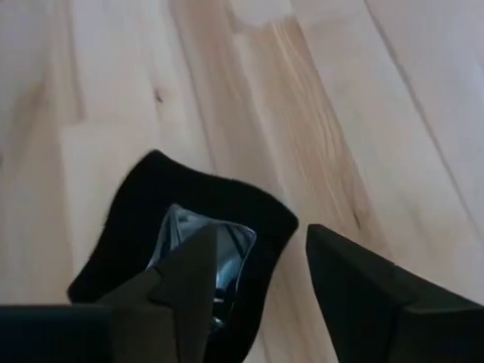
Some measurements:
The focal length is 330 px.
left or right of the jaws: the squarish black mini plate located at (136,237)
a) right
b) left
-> b
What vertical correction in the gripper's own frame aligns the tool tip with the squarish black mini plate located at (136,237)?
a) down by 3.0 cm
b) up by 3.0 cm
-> a
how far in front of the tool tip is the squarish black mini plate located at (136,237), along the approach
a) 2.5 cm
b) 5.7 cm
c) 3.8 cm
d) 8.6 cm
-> b
